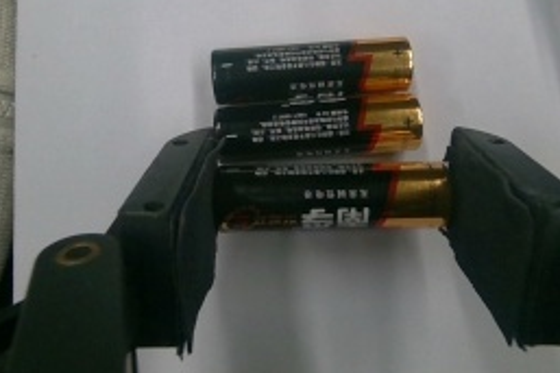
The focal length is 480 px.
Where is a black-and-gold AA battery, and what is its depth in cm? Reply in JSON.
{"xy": [303, 195], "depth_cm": 8.4}
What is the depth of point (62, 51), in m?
0.13
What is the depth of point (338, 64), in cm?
11.3
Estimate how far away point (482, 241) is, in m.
0.08
